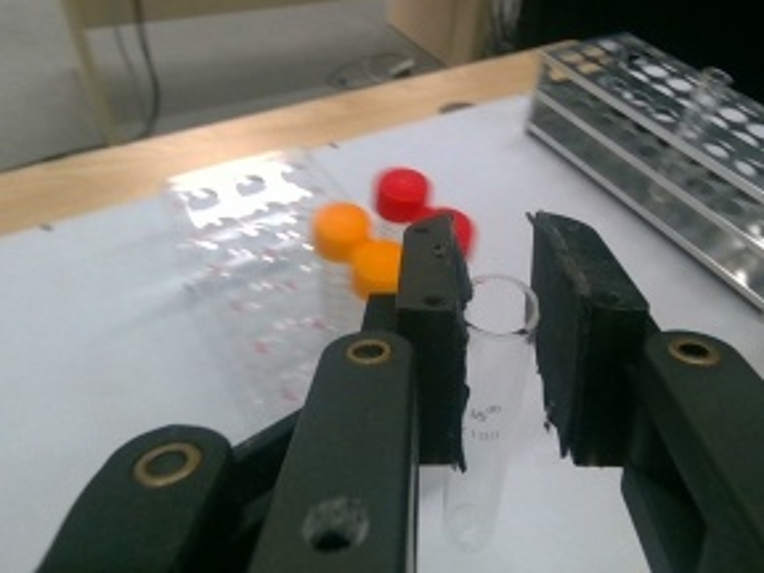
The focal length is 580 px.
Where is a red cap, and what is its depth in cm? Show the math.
Location: (401, 184)
Edges: (398, 222), (405, 169)
Span in pixels = sqrt((405 - 398)^2 + (222 - 169)^2) = 53 px
Real span ≈ 2.0 cm
Distance from the camera = focal length * real span / span in pixels = 580 * 2.0 / 53 = 21.9 cm
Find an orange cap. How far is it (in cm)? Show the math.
Location: (343, 224)
Edges: (342, 202), (342, 261)
Span in pixels = 261 - 202 = 59 px
Real span ≈ 2.1 cm
Distance from the camera = focal length * real span / span in pixels = 580 * 2.1 / 59 = 20.6 cm
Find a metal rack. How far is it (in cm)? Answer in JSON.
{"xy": [752, 192], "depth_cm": 33.6}
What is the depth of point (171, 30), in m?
2.099
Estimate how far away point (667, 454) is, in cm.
7.3
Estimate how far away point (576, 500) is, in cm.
26.1
